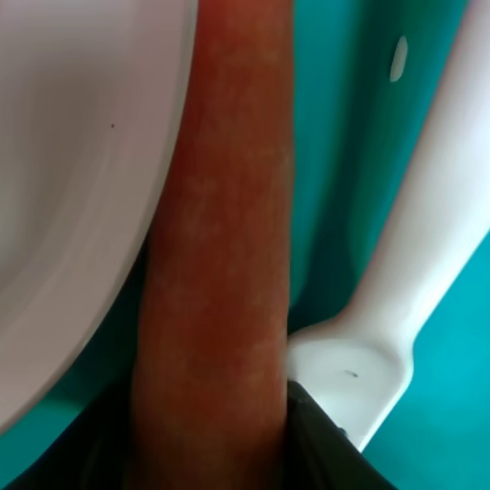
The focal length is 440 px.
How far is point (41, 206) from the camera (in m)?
0.08
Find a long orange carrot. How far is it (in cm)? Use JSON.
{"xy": [208, 381], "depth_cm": 7.0}
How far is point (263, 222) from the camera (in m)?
0.07
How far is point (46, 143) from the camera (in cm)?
7.6
